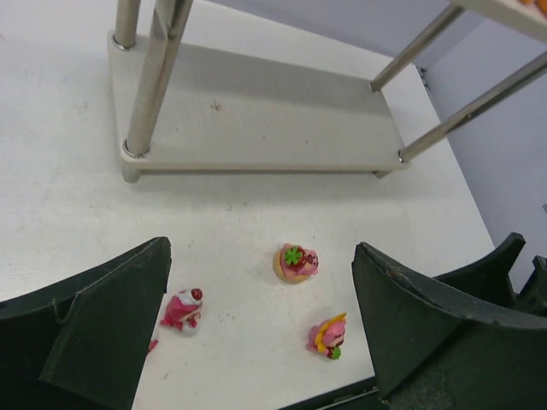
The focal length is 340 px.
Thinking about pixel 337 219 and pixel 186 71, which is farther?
pixel 337 219

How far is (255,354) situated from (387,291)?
355mm

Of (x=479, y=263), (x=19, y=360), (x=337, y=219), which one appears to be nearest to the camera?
(x=19, y=360)

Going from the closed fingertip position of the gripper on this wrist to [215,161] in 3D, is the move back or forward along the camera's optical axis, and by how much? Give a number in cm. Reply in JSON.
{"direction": "forward", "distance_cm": 27.6}

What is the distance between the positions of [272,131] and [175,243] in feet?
0.682

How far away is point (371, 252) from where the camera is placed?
0.410ft

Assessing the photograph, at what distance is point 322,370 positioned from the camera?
0.451 meters

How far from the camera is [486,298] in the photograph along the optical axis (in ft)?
1.203

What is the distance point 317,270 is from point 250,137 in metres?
0.208

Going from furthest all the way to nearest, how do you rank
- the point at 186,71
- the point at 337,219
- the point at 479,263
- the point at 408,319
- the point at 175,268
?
the point at 337,219, the point at 186,71, the point at 175,268, the point at 479,263, the point at 408,319

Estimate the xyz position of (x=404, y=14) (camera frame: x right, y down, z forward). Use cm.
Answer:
(31.2, -45.5, 77.9)

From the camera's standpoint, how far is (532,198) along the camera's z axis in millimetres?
730

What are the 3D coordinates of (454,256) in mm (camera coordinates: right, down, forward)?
(370, 97, 676)

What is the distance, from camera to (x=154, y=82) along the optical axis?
0.936 feet

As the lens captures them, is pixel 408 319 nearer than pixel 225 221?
Yes

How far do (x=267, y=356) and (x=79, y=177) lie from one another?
12.65 inches

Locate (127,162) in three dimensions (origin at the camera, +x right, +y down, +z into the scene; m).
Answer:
(-0.161, -0.051, 0.374)

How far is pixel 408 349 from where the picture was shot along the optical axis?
0.088 m

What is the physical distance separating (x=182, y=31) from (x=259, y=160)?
22.7 cm

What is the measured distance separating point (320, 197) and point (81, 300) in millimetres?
509

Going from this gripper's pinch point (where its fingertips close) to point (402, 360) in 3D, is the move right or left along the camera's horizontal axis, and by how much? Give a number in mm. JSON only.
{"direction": "right", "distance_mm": 41}

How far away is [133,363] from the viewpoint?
112 mm

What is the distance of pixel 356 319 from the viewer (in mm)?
507

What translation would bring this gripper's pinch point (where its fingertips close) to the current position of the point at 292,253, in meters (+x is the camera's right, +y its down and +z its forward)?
(0.032, 0.041, 0.291)

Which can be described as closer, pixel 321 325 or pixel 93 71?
pixel 321 325

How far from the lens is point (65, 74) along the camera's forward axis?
1.464ft

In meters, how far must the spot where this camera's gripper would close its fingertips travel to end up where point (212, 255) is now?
0.306
